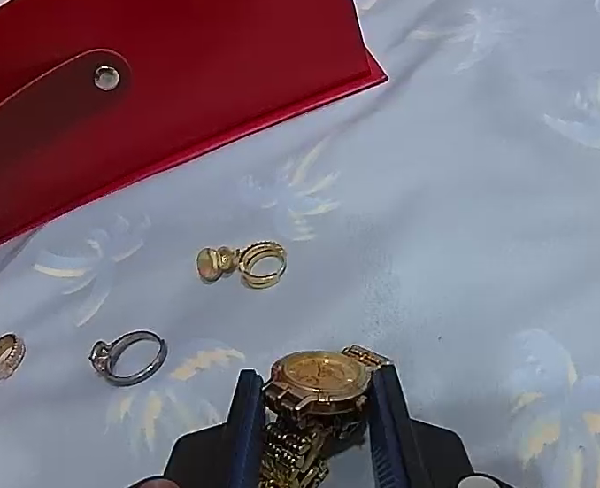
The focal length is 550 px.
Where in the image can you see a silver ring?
(131, 358)

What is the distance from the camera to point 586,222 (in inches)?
5.32

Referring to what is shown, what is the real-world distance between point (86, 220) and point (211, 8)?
96 mm

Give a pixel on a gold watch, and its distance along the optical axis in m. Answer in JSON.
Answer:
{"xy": [320, 384], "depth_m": 0.112}

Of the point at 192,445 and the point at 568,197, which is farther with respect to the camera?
the point at 568,197

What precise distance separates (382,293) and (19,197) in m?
0.162

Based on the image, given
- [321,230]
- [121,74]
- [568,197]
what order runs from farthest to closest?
[121,74], [321,230], [568,197]

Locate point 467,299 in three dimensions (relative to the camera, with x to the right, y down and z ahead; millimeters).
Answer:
(42, 14, 134)

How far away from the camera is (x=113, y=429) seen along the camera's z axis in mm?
141

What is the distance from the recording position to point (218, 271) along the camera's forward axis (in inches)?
6.56

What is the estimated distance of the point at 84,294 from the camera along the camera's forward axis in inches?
7.12

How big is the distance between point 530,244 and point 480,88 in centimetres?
7.4

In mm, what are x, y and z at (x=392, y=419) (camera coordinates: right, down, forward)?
(16, 31, 93)

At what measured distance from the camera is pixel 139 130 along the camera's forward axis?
20.7 centimetres

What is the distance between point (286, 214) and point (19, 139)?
104mm

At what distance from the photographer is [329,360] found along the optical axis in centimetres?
11.9

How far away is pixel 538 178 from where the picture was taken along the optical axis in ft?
0.493

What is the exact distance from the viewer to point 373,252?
0.501ft

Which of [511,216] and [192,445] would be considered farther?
[511,216]
